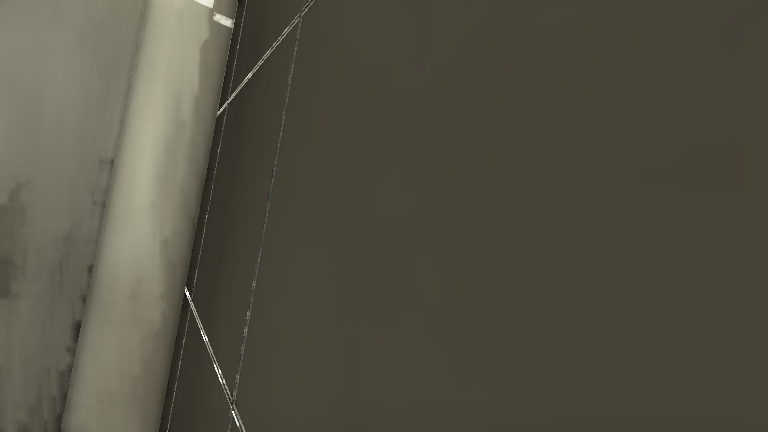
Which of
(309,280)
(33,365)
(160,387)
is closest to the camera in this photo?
(309,280)

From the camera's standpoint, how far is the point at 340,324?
16.0cm

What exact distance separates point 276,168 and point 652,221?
0.855 ft

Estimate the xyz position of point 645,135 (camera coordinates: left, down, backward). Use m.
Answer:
(-0.054, -0.017, -0.071)

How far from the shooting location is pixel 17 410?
10.49 inches

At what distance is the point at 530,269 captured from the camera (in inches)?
3.44

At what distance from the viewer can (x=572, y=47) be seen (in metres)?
0.088

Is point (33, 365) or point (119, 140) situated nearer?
point (33, 365)

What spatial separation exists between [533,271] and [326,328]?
0.376ft

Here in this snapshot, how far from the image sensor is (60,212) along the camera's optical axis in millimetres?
282

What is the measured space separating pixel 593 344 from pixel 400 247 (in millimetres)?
72

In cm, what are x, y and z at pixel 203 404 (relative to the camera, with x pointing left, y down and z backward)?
(19.2, 20.0, -36.6)

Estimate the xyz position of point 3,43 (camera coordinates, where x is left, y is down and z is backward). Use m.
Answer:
(0.152, -0.069, -0.137)

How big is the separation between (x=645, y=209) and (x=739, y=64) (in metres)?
0.029

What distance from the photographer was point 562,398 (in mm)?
76

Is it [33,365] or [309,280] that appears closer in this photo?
[309,280]

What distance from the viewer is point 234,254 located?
0.358m

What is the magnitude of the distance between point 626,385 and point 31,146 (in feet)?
0.916

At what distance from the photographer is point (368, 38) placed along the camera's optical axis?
183 mm

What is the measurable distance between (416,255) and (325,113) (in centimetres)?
13.0

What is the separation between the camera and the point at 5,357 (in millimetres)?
214

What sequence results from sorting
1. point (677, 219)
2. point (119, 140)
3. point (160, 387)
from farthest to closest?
1. point (160, 387)
2. point (119, 140)
3. point (677, 219)
